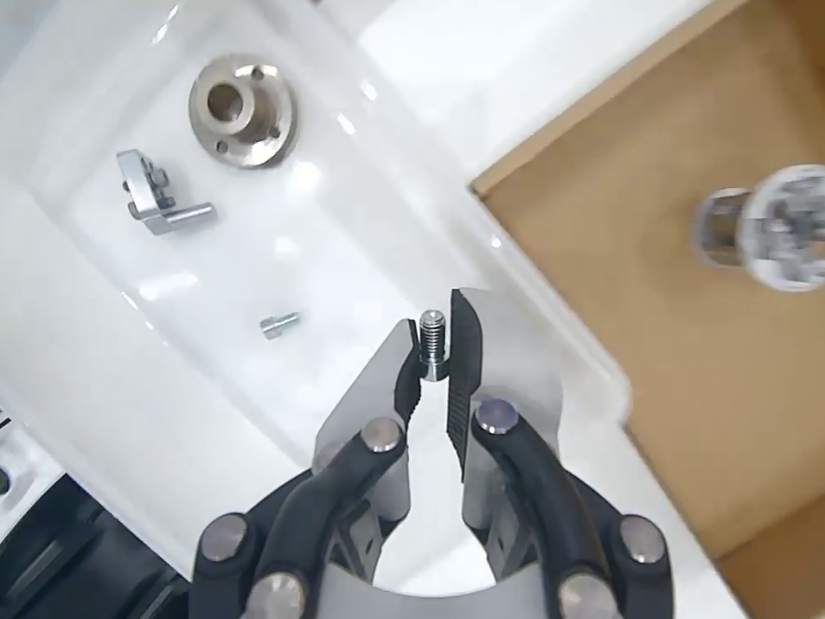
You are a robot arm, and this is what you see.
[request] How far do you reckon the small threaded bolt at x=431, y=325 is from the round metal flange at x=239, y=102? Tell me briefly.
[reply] Around 184 millimetres.
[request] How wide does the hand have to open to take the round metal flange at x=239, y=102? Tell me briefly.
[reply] 56 millimetres, roughly.
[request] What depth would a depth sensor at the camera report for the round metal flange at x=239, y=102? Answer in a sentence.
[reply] That's 216 millimetres.
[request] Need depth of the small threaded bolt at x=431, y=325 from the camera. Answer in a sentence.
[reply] I'd estimate 114 millimetres.
